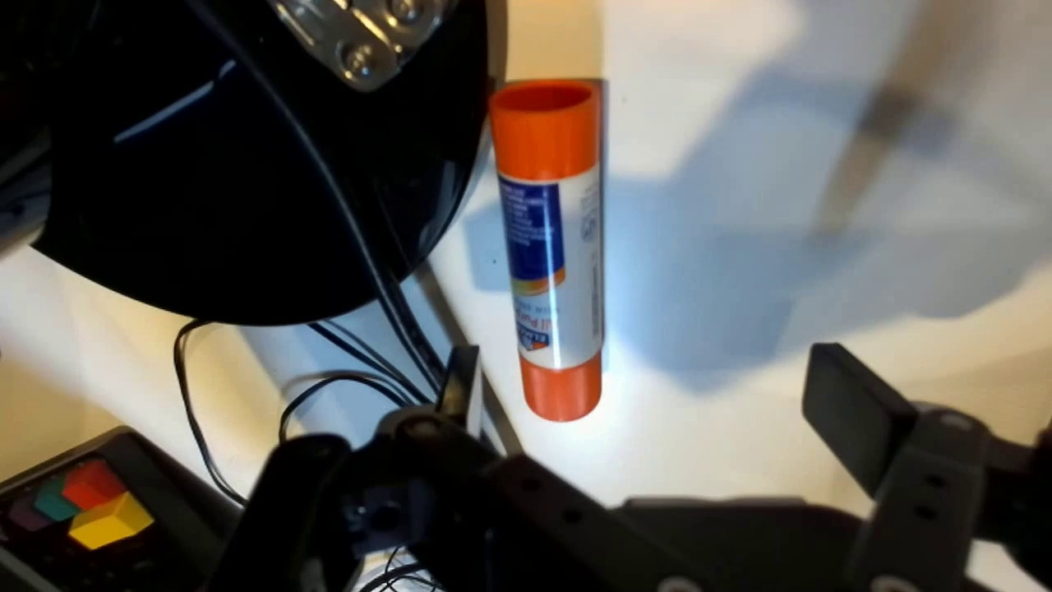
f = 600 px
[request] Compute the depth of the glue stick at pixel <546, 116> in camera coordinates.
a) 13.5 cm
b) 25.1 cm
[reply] a)
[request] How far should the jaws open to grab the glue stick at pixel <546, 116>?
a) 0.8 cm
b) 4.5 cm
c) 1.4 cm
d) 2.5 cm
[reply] d)
